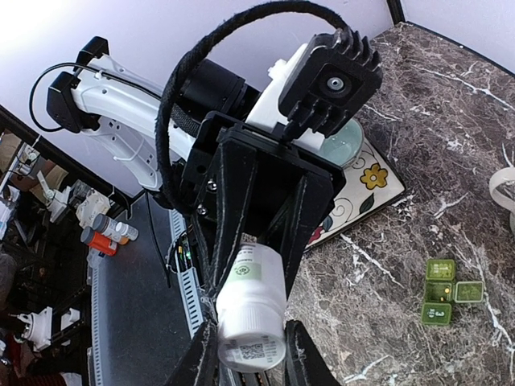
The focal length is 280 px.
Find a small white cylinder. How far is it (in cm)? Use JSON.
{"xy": [251, 301], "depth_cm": 9.2}
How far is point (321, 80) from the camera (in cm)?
11.3
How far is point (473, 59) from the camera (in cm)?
41.9
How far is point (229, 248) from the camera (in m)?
0.119
